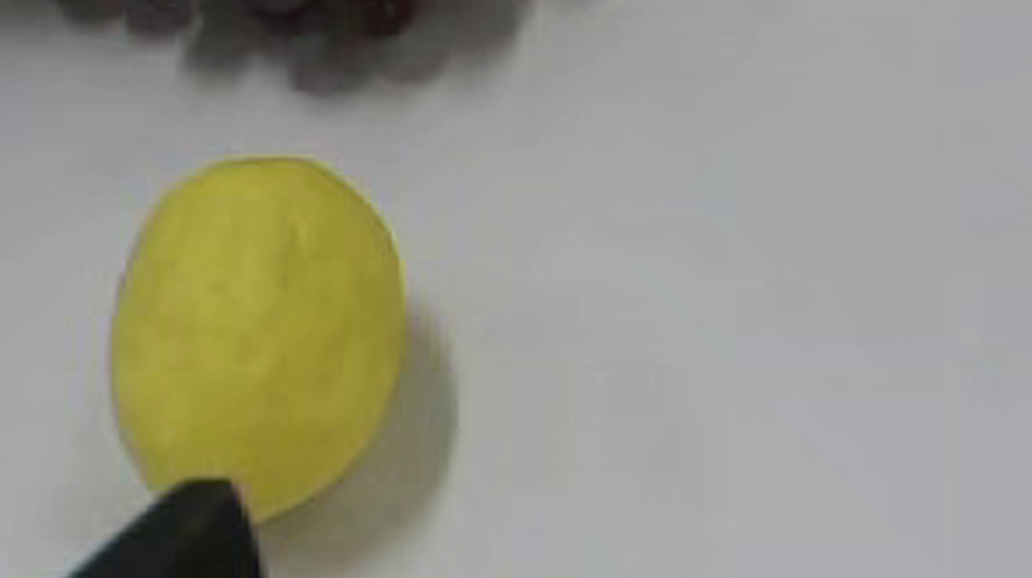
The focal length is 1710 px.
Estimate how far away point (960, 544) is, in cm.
37.4
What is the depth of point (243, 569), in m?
0.111
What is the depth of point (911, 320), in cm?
41.0
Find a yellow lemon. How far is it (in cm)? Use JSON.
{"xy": [260, 327], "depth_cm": 33.2}
